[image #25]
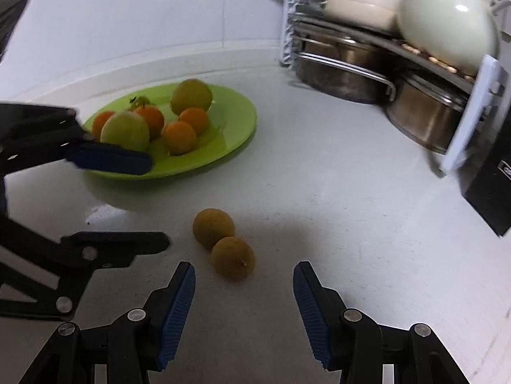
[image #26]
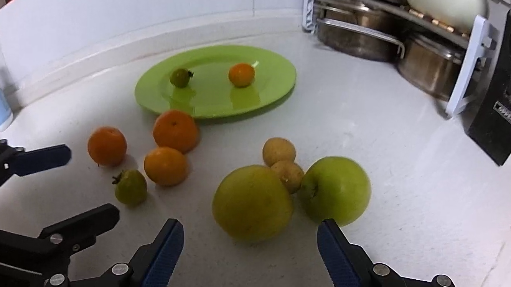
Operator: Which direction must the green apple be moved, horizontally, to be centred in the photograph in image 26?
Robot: left
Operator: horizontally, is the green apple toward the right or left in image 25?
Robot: left
